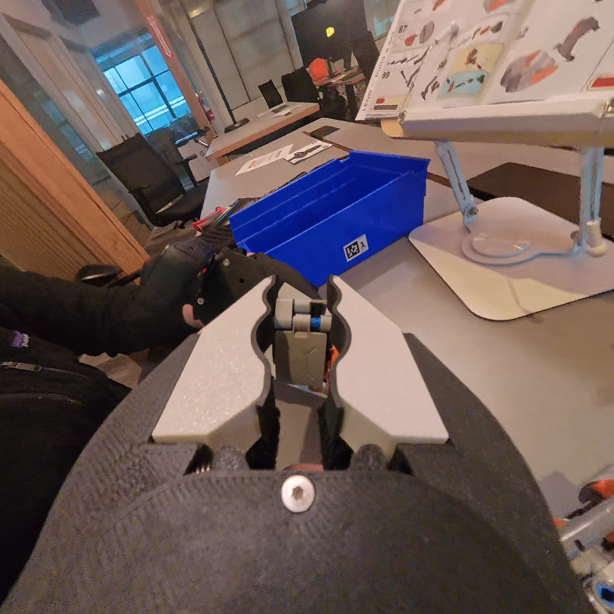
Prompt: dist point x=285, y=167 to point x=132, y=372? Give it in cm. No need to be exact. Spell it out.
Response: one hundred twenty-two centimetres

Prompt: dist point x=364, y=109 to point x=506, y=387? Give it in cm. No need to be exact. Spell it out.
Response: forty centimetres

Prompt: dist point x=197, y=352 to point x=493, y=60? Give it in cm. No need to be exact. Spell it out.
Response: thirty-five centimetres

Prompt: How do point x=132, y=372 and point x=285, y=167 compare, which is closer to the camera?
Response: point x=285, y=167

